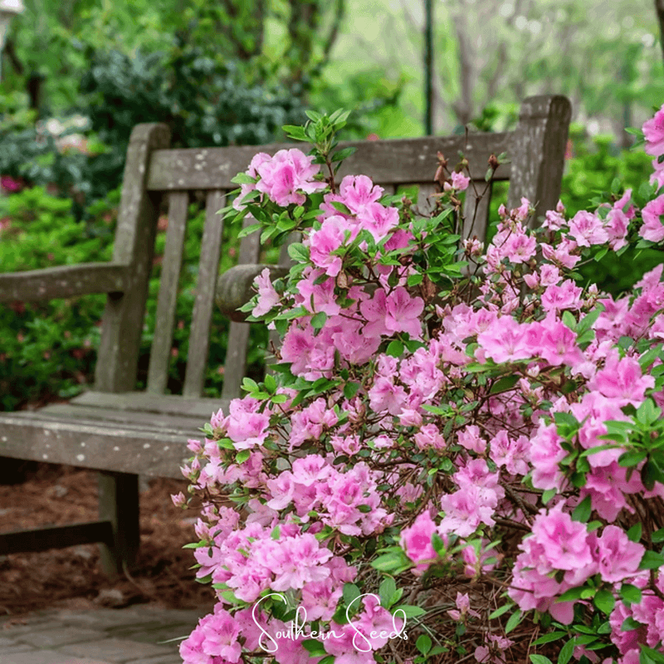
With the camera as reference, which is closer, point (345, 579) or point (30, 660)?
point (345, 579)

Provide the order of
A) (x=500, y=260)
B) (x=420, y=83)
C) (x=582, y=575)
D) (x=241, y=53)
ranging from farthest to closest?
(x=420, y=83), (x=241, y=53), (x=500, y=260), (x=582, y=575)

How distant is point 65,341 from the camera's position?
4668mm

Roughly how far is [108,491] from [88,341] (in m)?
1.48

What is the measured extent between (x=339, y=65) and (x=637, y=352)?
18.0m

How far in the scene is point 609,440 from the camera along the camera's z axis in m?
1.25

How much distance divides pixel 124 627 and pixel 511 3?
15591 millimetres

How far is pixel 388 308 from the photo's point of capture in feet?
5.62

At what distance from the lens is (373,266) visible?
1734 millimetres

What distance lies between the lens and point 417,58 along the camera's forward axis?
1911 cm

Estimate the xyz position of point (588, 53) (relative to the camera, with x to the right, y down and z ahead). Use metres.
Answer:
(4.83, -5.25, 19.06)

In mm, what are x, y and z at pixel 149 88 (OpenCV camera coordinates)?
(-998, -1335, 5535)

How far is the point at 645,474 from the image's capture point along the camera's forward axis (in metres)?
1.26

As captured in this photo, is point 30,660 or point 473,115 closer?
point 30,660

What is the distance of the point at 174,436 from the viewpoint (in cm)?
237

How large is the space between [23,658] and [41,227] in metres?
3.24

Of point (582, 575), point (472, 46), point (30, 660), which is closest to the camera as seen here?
point (582, 575)

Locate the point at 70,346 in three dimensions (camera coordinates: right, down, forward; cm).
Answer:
(-122, 7, 470)

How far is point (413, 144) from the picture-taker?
268 centimetres

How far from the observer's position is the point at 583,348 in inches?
59.6

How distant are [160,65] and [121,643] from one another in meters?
3.86

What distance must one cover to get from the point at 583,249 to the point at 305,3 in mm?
6621

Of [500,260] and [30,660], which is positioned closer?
[500,260]
